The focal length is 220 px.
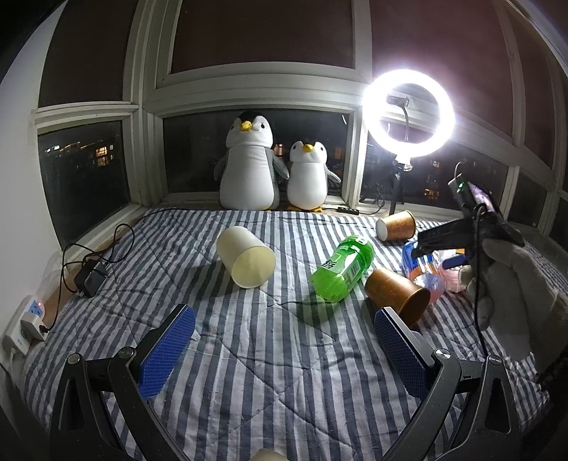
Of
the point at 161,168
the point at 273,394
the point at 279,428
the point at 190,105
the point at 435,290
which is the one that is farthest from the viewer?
the point at 161,168

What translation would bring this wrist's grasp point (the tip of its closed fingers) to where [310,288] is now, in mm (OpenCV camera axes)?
(42, 44, 220)

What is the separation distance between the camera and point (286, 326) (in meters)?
0.28

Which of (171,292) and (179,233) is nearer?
(171,292)

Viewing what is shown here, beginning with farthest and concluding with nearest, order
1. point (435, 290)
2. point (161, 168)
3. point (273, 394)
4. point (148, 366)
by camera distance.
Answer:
point (161, 168) > point (435, 290) > point (273, 394) > point (148, 366)

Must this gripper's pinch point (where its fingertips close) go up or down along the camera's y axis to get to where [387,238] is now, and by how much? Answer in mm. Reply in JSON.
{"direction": "up", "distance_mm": 41}

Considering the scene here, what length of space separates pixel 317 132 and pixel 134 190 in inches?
26.74

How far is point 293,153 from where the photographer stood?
599 mm

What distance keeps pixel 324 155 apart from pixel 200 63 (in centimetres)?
52.4

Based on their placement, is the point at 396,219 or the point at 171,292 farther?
the point at 396,219

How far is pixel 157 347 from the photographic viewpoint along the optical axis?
2.79 inches

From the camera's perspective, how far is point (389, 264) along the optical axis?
414 mm

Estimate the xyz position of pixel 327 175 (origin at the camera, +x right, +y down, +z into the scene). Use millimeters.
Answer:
(128, -197, 633)

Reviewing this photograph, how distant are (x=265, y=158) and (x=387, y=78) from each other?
409 mm

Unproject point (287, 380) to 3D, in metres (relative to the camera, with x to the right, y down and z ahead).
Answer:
(0.002, 0.155, 0.207)

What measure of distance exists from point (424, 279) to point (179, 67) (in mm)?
888

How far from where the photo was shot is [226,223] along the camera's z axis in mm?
539

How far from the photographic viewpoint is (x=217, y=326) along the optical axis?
0.882 feet

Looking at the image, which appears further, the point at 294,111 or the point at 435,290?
the point at 294,111

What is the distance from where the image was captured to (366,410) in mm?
168

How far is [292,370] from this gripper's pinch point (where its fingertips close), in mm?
145

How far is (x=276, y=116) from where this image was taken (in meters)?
0.63

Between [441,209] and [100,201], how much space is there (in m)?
1.26

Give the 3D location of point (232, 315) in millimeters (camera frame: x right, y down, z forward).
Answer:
(-73, 105, 289)

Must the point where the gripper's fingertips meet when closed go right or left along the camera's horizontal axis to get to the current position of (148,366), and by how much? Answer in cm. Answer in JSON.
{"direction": "left", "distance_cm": 5.2}

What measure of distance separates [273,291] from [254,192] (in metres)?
0.34

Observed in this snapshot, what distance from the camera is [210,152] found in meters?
0.69
